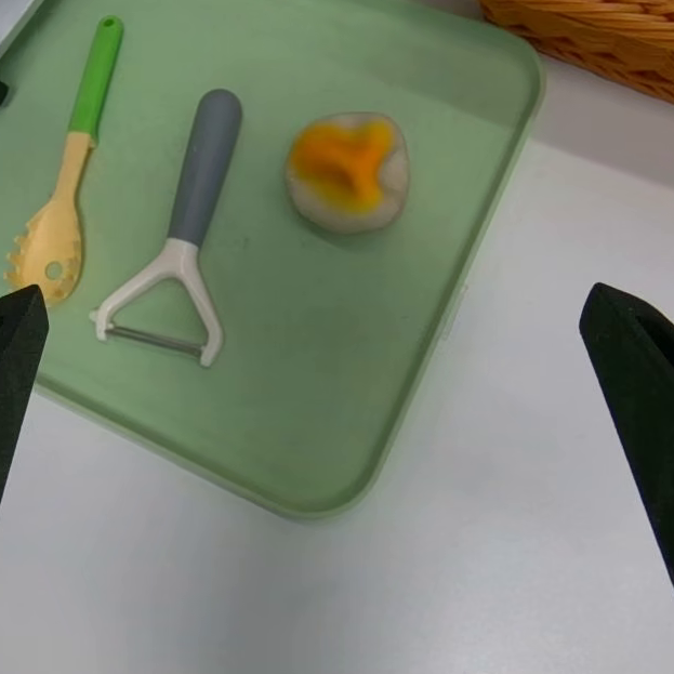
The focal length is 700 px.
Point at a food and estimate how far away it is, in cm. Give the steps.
Position in the image: (348, 156)
Edge pixels: (287, 179), (407, 167)
Span in pixels = √((407 - 287)² + (179 - 167)²) = 121 px
Physical span ≈ 5.7 cm
Depth = focal length × physical span / span in pixels = 700 × 5.7 / 121 = 33.0 cm
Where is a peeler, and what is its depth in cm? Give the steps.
Position in the image: (219, 107)
Edge pixels: (153, 345), (219, 89)
Span in pixels = √((219 - 153)² + (345 - 89)²) = 264 px
Physical span ≈ 13.7 cm
Depth = focal length × physical span / span in pixels = 700 × 13.7 / 264 = 36.3 cm
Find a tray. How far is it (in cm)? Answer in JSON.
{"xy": [276, 421], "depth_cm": 34.1}
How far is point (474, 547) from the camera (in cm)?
31.4
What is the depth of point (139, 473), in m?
0.347
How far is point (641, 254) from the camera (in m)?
0.333
